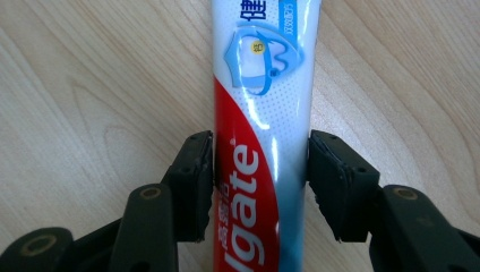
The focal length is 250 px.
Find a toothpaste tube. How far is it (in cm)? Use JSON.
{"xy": [264, 30], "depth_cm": 8.2}
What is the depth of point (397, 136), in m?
0.12
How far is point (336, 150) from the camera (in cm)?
8.0
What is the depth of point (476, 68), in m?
0.12
